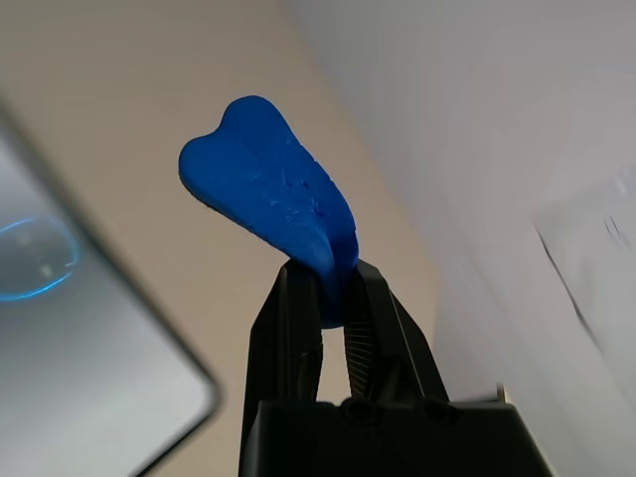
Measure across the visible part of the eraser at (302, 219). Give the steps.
Actual span ≈ 5.9 cm
Edge pixels: (214, 131), (353, 270)
Span in the image = sqrt((353 - 214)^2 + (270 - 131)^2) = 197 px
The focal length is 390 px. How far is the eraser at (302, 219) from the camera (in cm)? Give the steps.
Depth = focal length * actual span / span in the image = 390 * 5.9 / 197 = 11.7 cm
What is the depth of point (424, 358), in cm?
8.8
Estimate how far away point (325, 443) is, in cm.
6.0
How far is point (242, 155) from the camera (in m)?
0.116
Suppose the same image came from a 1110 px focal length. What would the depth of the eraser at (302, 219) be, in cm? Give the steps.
Depth = focal length * actual span / span in the image = 1110 * 5.9 / 197 = 33.2 cm
